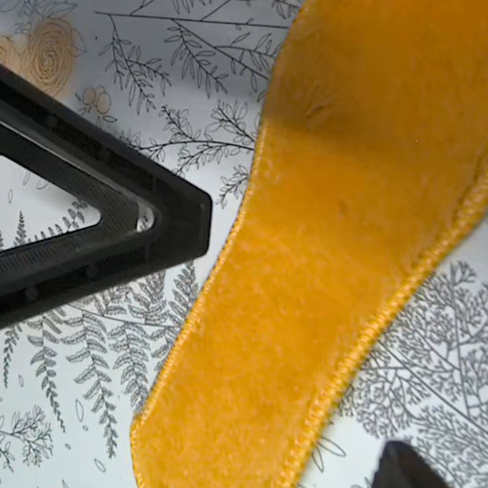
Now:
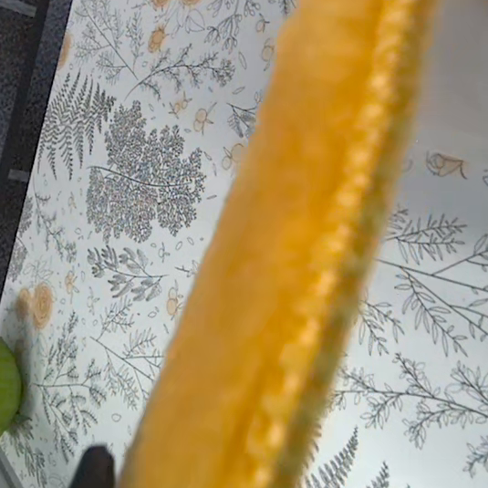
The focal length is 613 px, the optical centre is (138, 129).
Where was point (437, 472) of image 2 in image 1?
hidden
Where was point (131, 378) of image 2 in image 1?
out of view
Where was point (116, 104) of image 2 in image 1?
out of view
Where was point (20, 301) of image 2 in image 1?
out of view
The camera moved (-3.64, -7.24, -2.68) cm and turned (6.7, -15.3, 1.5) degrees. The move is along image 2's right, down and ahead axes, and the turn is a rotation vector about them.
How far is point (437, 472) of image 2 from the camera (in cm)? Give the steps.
In image 1: hidden, so can't triangulate
Depth ~ 24.5 cm
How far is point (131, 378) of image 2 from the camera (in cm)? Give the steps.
In image 1: out of view, so can't triangulate
Depth ~ 42.3 cm
